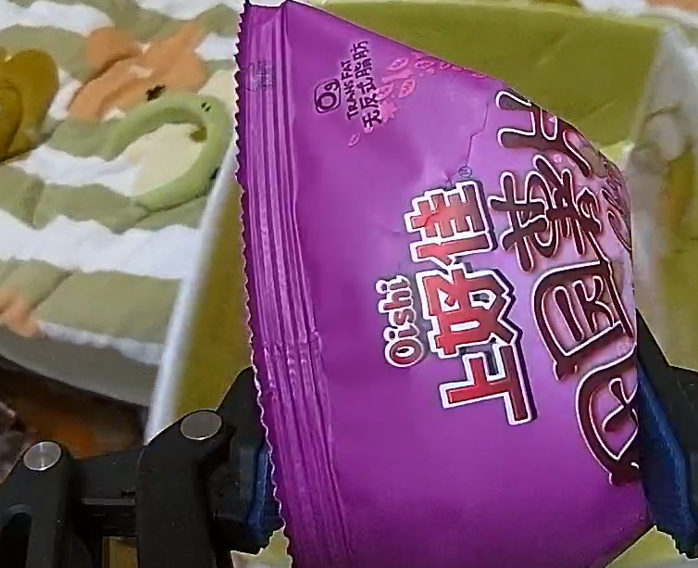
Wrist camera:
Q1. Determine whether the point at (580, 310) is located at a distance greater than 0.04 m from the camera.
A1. Yes.

